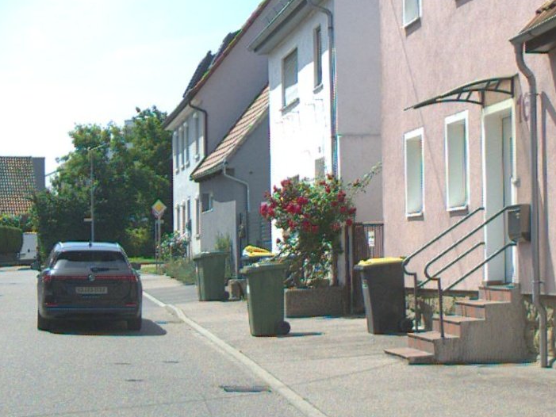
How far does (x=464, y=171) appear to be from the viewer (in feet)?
57.2

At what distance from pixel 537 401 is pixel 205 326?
436 inches

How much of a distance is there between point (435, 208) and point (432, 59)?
6.47ft

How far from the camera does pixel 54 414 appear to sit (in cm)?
1118

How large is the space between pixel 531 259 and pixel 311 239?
8943 mm

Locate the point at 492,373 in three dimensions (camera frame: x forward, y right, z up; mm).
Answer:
(13752, 2260, -1669)

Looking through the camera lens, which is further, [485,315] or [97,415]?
[485,315]

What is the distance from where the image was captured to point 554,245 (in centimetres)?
1413

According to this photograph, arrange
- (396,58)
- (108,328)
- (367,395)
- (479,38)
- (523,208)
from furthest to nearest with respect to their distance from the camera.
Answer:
1. (108,328)
2. (396,58)
3. (479,38)
4. (523,208)
5. (367,395)

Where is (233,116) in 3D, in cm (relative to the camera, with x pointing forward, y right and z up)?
(4361, -151, 295)

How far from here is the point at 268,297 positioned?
19553 mm

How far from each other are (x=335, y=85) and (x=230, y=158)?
41.1 ft

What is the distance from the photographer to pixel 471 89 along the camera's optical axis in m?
15.0

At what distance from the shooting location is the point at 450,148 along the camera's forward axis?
57.3 ft

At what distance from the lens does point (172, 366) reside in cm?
1546

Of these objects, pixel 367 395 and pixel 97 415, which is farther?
pixel 367 395

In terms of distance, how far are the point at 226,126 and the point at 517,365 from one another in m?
29.9

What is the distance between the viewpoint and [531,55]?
48.1ft

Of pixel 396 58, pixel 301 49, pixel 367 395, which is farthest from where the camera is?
pixel 301 49

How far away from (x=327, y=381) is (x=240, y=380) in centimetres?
115

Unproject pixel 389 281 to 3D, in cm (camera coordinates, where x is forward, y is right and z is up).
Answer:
(1859, 158, -99)

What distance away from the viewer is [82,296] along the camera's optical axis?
67.4 feet
